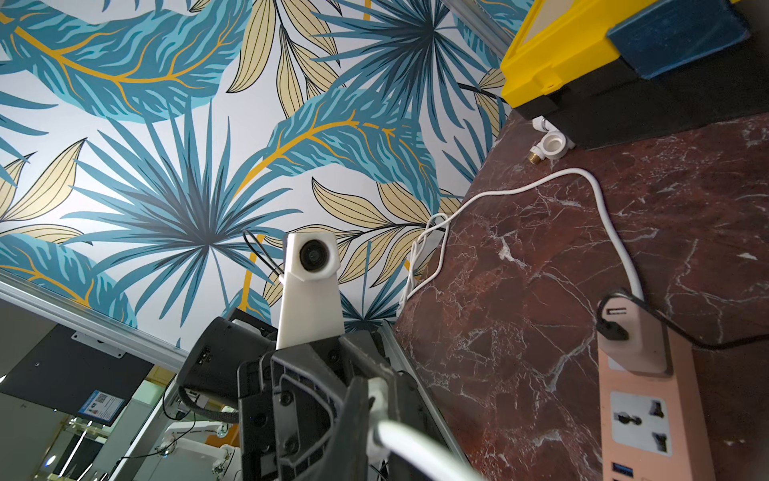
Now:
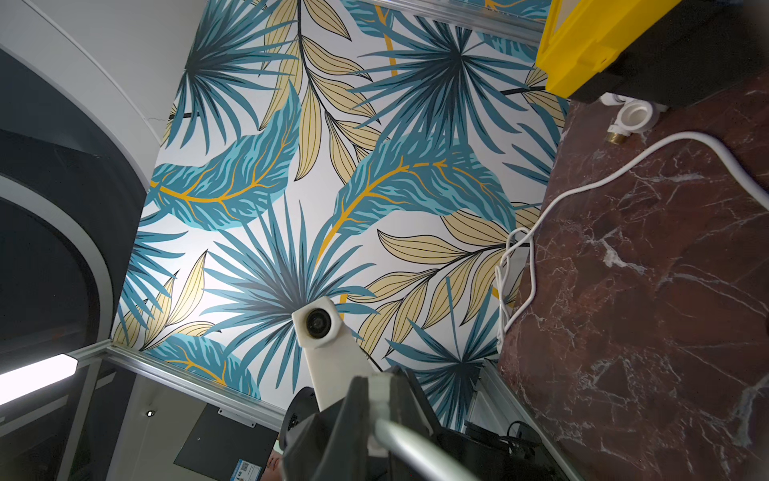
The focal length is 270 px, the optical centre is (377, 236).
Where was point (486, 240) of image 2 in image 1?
[410, 216]
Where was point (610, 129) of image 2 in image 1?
[532, 149]
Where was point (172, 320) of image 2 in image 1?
[14, 215]
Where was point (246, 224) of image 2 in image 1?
[151, 123]
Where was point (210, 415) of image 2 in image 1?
[57, 338]
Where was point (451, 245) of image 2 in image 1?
[380, 213]
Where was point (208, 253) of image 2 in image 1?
[87, 143]
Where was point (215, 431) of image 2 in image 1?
[64, 357]
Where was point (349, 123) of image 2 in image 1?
[306, 51]
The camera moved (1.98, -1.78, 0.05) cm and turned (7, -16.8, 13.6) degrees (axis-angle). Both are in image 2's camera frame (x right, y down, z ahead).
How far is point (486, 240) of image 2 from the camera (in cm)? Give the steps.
Same point in image 1: (410, 216)
Lens distortion: small
Without the rotation = (410, 216) rotated by (-7, 16.8, -13.6) degrees = (493, 231)
Disparity in y = 231 - 240 = -9 px, too small to triangulate
Depth by eye ≈ 65.3 cm
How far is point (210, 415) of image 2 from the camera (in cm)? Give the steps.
Same point in image 1: (57, 338)
Lens distortion: small, but non-square pixels can throw off triangulation
Depth by eye ≈ 77.6 cm
